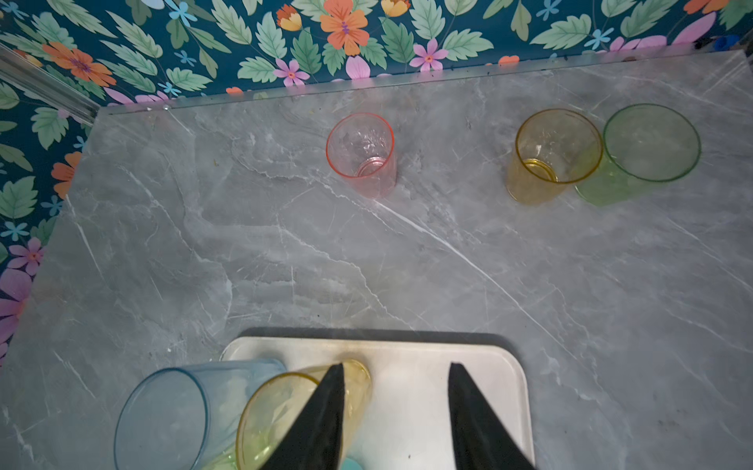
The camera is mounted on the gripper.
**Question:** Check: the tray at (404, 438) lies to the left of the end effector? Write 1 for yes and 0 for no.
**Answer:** 0

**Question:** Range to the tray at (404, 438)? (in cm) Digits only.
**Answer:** 30.0

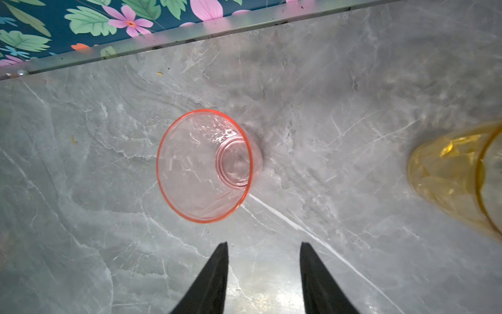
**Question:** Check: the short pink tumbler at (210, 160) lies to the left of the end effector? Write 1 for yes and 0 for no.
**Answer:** 1

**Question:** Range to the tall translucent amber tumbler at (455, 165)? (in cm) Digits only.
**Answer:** 11.7

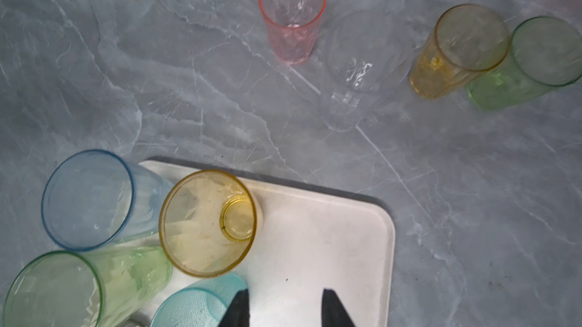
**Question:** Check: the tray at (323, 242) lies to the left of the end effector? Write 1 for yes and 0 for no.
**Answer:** 0

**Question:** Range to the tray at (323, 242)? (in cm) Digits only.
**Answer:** 32.9

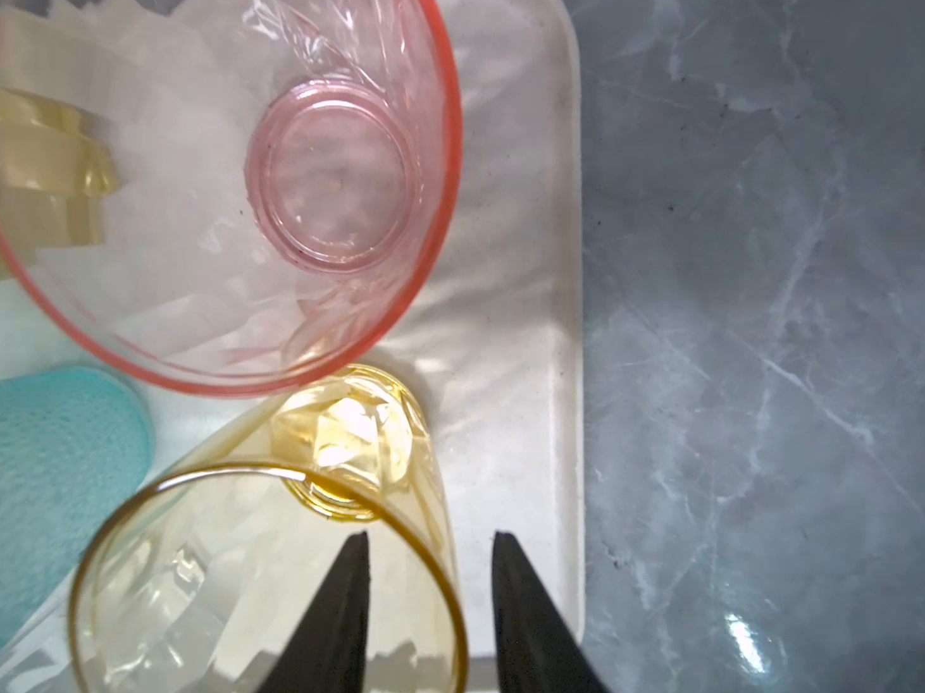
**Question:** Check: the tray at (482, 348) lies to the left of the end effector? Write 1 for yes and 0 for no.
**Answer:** 0

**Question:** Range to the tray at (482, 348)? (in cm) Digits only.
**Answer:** 16.8

